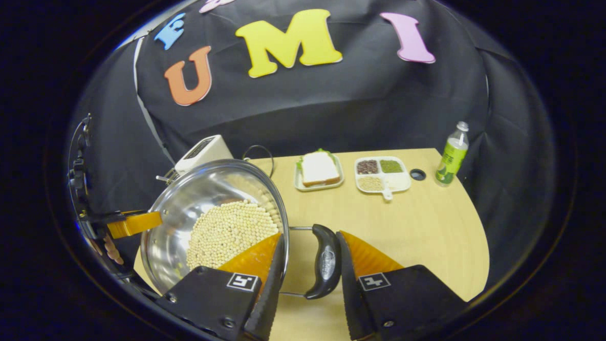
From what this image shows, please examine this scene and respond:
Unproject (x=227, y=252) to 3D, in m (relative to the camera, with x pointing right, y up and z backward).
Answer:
(-0.111, -0.136, -0.196)

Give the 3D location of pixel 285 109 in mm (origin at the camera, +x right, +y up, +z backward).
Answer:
(-69, 271, -611)

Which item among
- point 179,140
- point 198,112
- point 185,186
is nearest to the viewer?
point 185,186

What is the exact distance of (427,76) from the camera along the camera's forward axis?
15.67 inches

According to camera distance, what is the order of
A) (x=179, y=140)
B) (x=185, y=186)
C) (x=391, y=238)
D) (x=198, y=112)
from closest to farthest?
1. (x=185, y=186)
2. (x=391, y=238)
3. (x=198, y=112)
4. (x=179, y=140)

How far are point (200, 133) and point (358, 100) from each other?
729 millimetres

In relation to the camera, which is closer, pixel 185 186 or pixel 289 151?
pixel 185 186

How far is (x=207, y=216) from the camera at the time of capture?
249 mm

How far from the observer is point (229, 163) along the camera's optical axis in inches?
9.06

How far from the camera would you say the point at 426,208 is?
31.9 centimetres

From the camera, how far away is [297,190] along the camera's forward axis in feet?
1.583

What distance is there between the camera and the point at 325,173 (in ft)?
1.525

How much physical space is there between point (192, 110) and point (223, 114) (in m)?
0.173

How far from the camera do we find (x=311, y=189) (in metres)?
0.464

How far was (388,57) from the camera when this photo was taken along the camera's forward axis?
0.400m

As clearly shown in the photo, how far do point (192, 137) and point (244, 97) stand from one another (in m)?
0.369

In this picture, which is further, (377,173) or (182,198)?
(377,173)

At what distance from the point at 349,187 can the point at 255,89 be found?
1.778ft

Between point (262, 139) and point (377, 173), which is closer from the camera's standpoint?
point (377, 173)

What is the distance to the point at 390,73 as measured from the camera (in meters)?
0.446

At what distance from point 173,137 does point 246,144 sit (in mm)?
455

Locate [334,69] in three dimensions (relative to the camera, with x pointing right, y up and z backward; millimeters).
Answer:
(110, 413, -483)

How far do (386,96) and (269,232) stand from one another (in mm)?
628
